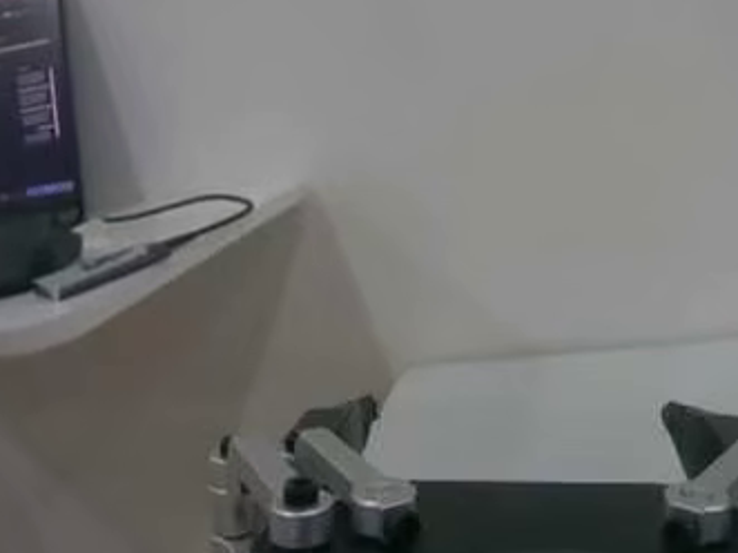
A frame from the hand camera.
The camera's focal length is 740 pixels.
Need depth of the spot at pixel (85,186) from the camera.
Around 837 millimetres.
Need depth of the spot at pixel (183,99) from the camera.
Around 772 millimetres.
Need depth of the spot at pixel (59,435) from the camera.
Around 960 millimetres.
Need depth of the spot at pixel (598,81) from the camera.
Around 617 millimetres.
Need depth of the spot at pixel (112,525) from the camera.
Around 971 millimetres.
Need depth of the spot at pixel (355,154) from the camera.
Around 719 millimetres.
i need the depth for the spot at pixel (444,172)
The camera is 691 millimetres from the spot at pixel (444,172).
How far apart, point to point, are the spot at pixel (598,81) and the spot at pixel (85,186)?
Straight line: 549 millimetres.
